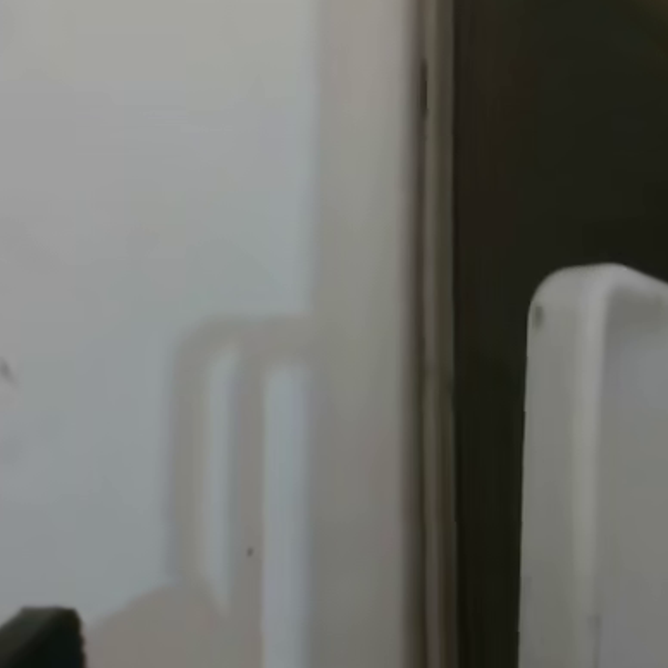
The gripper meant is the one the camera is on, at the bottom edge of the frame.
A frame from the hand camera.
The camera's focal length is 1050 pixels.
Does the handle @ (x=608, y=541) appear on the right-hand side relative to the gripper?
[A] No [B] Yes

[B] Yes

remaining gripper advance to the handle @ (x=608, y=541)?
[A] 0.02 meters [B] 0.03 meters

[B] 0.03 meters

